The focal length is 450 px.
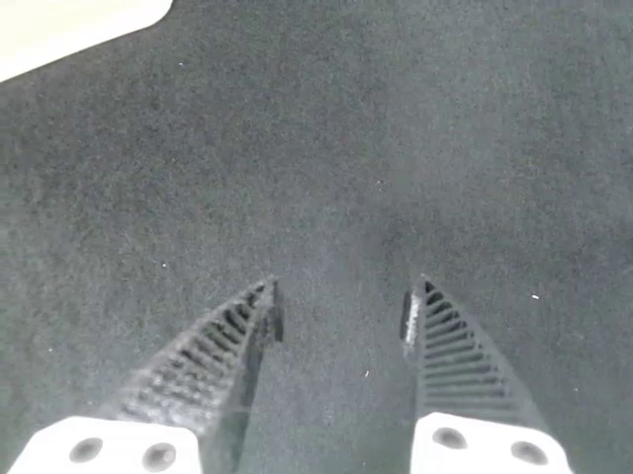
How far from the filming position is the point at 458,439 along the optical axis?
76mm

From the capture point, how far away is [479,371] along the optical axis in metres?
0.10

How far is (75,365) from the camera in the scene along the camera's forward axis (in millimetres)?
183

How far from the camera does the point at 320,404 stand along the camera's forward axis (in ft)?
0.59

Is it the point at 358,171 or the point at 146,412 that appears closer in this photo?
the point at 146,412

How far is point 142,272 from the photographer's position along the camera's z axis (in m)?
0.19

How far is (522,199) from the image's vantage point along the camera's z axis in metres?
0.19

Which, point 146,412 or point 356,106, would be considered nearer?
point 146,412

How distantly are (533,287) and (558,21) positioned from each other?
118mm

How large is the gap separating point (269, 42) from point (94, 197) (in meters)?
0.10

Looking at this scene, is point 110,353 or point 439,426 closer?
point 439,426

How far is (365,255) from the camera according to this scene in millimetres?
188

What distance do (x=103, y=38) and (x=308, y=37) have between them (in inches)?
3.51

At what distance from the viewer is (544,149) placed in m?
0.19

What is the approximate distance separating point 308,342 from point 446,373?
0.10 metres

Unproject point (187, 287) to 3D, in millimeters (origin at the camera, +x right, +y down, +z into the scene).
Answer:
(-51, 23, 186)

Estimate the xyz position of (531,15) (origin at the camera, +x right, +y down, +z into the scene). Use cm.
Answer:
(9.7, -9.5, 19.8)

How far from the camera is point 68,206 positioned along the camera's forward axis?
0.623 ft

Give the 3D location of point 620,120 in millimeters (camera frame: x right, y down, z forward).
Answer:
(133, -48, 193)

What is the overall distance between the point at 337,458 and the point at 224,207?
112mm
